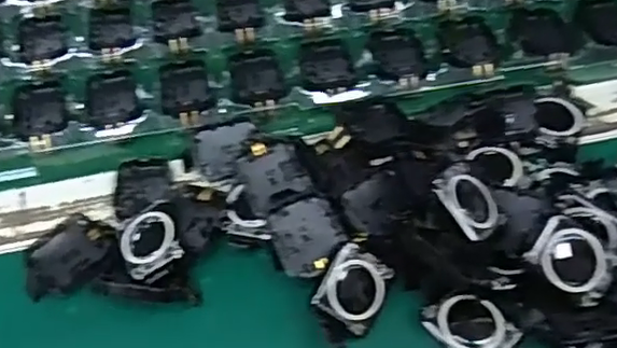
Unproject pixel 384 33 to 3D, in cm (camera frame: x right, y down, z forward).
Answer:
(4.8, -9.2, 42.6)

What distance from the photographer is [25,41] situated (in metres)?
0.414

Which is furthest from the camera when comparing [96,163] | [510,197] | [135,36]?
[135,36]

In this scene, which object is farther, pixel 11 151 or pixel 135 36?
pixel 135 36

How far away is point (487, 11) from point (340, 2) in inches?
3.81

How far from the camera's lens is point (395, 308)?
328mm

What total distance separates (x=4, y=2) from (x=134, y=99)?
0.473 feet

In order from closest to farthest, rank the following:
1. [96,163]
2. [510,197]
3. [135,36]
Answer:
[510,197], [96,163], [135,36]

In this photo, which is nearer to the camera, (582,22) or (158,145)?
(158,145)

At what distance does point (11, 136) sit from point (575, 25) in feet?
1.214

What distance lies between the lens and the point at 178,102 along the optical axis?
388 mm

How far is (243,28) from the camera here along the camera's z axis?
1.409 feet

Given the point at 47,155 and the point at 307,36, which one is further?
the point at 307,36

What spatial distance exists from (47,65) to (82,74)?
0.027 metres

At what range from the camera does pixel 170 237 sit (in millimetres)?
318

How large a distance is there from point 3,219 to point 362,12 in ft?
0.883

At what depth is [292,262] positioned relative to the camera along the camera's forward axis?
0.324 metres

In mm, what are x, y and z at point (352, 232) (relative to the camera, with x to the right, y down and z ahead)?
(20, 29, 331)

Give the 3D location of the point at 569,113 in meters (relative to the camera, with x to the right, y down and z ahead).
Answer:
(0.148, -0.036, 0.393)

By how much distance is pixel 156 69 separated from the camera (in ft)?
1.320

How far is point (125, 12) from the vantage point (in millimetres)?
434

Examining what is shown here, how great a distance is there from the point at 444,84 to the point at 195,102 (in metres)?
0.153

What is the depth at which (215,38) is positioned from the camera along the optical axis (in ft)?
1.390
